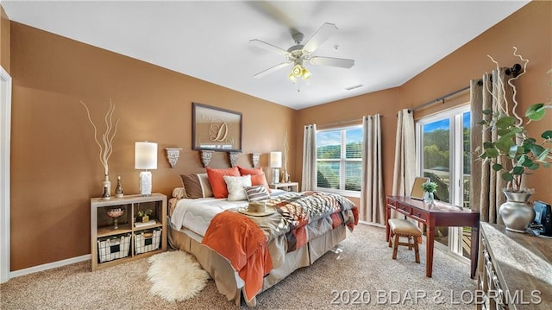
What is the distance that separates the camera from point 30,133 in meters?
2.22

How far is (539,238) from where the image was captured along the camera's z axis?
131 centimetres

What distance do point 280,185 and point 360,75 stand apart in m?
2.58

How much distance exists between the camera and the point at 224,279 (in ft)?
6.26

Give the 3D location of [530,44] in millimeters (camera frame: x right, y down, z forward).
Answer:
(2301, -997, 1847)

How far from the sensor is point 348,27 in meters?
2.16

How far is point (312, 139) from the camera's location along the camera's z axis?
5.12m

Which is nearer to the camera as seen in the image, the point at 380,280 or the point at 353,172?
the point at 380,280

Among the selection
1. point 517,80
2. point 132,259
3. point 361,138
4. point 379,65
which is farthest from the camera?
point 361,138

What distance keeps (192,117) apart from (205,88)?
610 millimetres

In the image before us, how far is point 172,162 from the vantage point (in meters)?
3.22

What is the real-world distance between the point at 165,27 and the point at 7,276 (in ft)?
9.86

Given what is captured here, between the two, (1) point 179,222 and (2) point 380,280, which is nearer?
(2) point 380,280

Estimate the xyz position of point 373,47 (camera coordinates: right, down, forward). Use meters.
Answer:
(1.21, -1.33, 2.53)

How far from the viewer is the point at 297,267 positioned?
2.31 m

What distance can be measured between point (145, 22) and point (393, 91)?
4.04 meters

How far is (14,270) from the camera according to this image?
6.97 feet

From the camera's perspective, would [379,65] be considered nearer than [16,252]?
No

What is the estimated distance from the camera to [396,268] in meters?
2.42

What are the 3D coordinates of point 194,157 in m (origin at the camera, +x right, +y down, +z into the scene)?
(-1.41, 0.04, 3.53)

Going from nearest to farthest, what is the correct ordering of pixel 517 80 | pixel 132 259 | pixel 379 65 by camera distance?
pixel 517 80, pixel 132 259, pixel 379 65

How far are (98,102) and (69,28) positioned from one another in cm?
81

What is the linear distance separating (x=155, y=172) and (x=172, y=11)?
7.06ft
